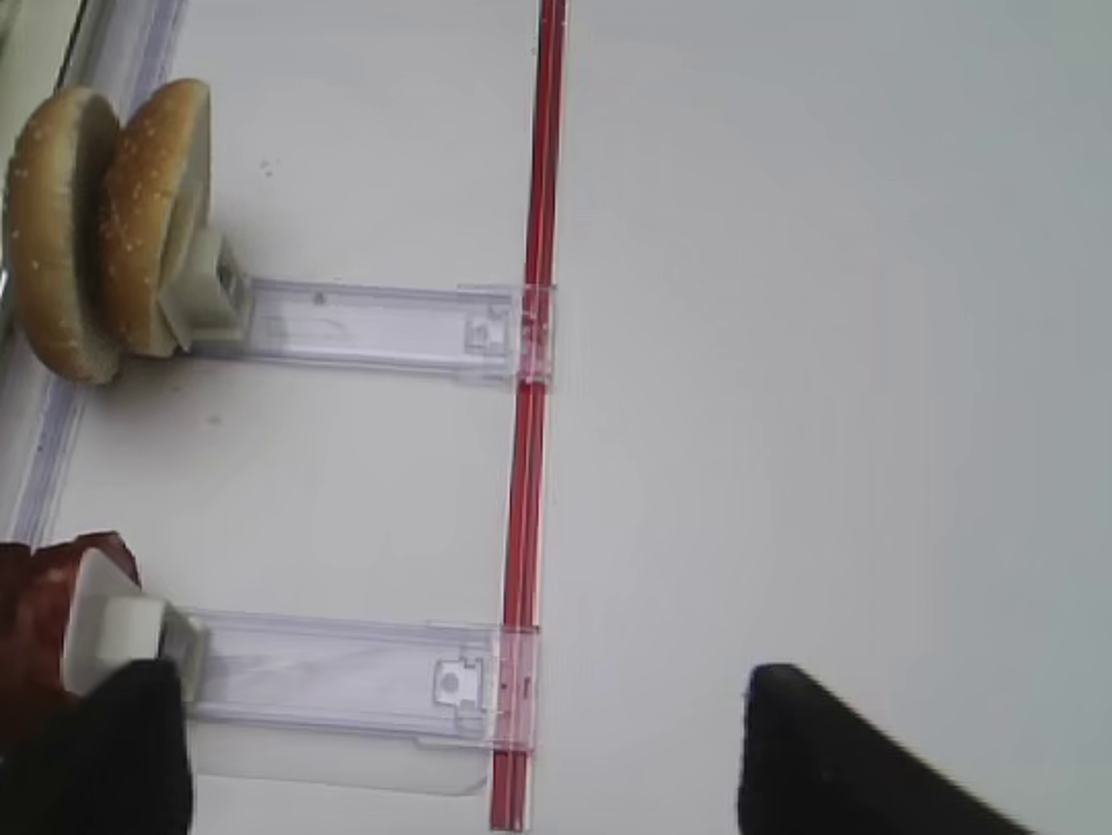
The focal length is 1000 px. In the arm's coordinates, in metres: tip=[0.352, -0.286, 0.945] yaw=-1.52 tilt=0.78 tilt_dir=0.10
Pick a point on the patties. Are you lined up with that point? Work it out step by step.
Patties: at (19, 626)
Spot straight below the gripper: (493, 829)
Offset right in the image: about -0.122 m
Offset up in the image: about 0.047 m
Image right, in the arm's axes = (cos(yaw), sin(yaw)) = (cos(-1.52), sin(-1.52)) = (0.051, -0.999)
Image up, in the arm's axes = (-sin(yaw), cos(yaw)) = (0.999, 0.051)
Move = offset right * image right + offset up * image up = -0.122 * (0.051, -0.999) + 0.047 * (0.999, 0.051) = (0.041, 0.124) m
Goal = tip + move = (0.352, -0.286) + (0.041, 0.124) = (0.393, -0.162) m
Distance to move = sqrt(0.041^2 + 0.124^2) = 0.131 m
Lined up (within 0.02 m)? 0.131 >= 0.02, so no
